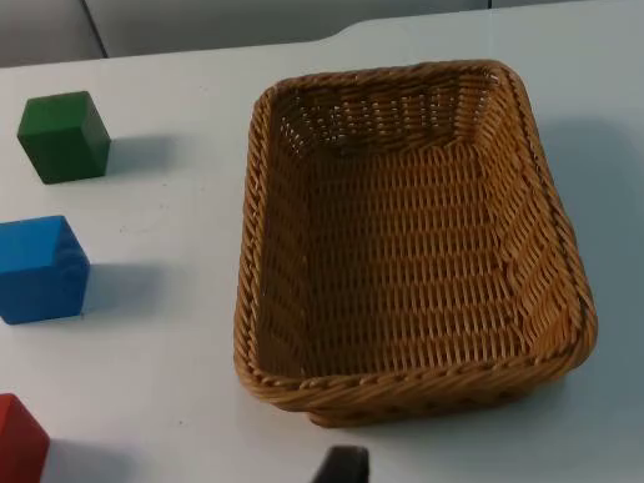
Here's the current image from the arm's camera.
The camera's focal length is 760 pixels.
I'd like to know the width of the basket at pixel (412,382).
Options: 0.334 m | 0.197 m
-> 0.197 m
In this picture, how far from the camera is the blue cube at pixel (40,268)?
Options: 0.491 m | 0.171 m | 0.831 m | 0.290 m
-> 0.491 m
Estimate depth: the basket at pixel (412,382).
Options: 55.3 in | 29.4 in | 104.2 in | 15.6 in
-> 15.6 in
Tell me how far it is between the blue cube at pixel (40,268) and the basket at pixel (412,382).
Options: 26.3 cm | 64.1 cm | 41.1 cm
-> 26.3 cm
